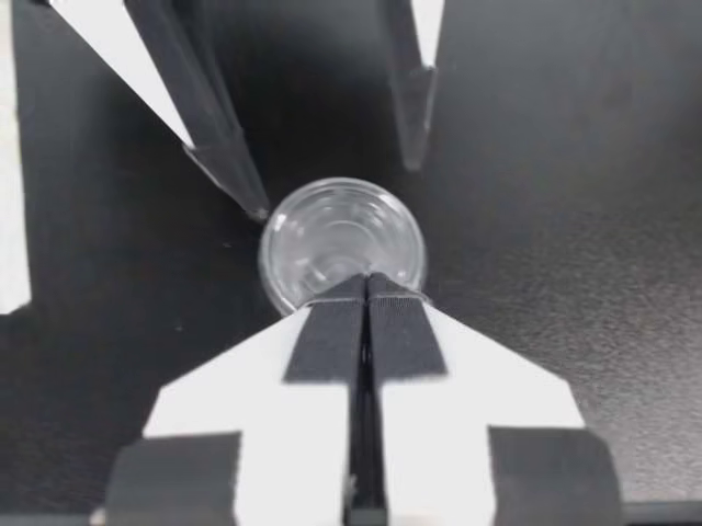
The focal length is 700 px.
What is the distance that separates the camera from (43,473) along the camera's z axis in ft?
0.637

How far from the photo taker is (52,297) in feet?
0.689

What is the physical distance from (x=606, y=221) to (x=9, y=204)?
190 millimetres

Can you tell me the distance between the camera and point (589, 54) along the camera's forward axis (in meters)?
0.249

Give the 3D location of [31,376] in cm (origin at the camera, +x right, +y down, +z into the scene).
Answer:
(-9.9, 3.4, 20.2)

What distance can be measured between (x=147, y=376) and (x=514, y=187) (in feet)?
0.423

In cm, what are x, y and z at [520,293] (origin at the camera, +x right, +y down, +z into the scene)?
(4.6, 1.1, 21.9)

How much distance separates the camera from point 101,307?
0.688 ft

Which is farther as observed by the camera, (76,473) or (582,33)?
(582,33)

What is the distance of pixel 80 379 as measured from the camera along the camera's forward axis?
0.203m

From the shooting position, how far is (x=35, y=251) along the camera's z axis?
0.214m

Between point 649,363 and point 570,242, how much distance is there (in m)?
0.044

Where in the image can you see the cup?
[341, 236]

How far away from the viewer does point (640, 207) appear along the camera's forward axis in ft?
0.757

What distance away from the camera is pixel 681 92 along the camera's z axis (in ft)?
0.807

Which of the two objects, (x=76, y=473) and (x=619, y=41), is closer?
(x=76, y=473)

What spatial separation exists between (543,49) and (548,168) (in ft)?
0.153
